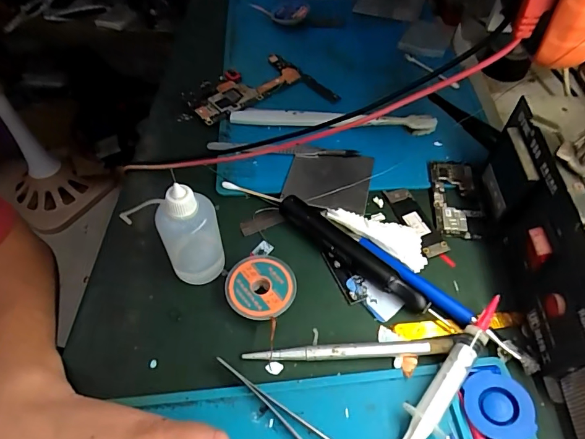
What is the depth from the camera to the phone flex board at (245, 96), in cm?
40.8
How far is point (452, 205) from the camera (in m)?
0.322
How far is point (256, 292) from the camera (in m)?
0.268
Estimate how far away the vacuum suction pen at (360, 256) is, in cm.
28.8
